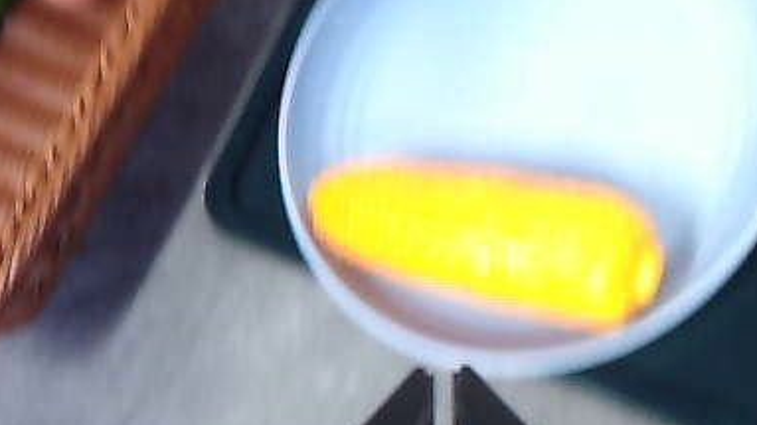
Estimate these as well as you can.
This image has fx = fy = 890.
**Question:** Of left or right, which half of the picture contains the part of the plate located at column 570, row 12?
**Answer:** right

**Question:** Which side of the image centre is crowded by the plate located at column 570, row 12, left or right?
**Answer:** right

